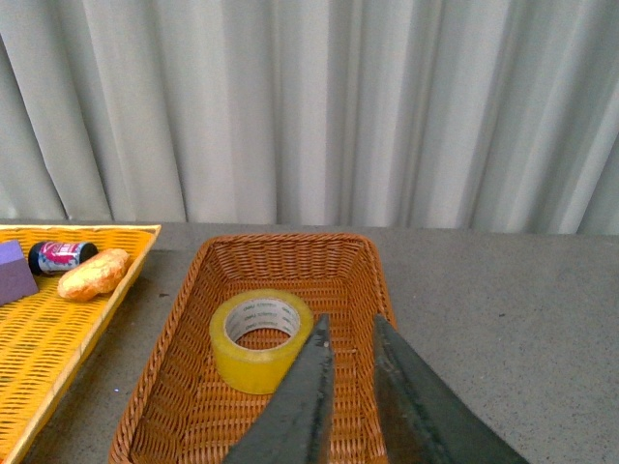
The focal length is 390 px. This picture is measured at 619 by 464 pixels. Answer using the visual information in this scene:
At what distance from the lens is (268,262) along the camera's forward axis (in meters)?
0.552

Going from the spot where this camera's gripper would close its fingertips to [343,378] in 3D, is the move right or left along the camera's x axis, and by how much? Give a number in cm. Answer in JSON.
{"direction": "right", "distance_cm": 2.8}

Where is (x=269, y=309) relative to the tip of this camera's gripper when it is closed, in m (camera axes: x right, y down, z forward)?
(-0.055, 0.062, 0.346)

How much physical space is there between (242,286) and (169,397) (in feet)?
0.673

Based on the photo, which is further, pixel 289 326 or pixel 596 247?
pixel 596 247

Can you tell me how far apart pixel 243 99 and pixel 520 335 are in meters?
0.516

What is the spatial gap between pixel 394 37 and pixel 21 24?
52.5cm

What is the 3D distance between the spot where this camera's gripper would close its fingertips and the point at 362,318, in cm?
36.5

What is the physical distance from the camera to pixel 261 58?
1.907 ft

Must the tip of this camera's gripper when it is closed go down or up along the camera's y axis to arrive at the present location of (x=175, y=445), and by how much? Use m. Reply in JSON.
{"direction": "down", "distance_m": 0.161}

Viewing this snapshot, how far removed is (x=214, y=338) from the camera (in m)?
0.382

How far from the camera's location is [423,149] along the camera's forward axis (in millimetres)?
686

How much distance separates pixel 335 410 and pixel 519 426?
0.594 feet

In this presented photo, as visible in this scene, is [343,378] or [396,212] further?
[396,212]

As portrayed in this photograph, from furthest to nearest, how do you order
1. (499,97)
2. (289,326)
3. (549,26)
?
1. (499,97)
2. (549,26)
3. (289,326)

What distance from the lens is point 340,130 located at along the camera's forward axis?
65.7 cm

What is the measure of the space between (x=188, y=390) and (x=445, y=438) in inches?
14.62

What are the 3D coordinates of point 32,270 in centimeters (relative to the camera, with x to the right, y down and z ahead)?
(-39.9, 4.8, 54.8)

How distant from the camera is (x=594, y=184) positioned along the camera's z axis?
25.76 inches

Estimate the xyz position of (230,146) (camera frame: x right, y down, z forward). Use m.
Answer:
(-0.133, -0.151, 0.645)

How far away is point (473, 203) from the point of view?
71.8cm

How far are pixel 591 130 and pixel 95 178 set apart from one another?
84.3 cm

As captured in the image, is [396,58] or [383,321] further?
[396,58]

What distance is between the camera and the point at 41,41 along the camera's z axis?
1.796 feet

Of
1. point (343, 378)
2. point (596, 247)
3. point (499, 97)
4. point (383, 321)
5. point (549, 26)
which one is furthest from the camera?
point (596, 247)

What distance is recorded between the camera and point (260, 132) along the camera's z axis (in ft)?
2.093

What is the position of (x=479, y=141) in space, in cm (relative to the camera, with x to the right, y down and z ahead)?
(28.0, -15.8, 63.6)
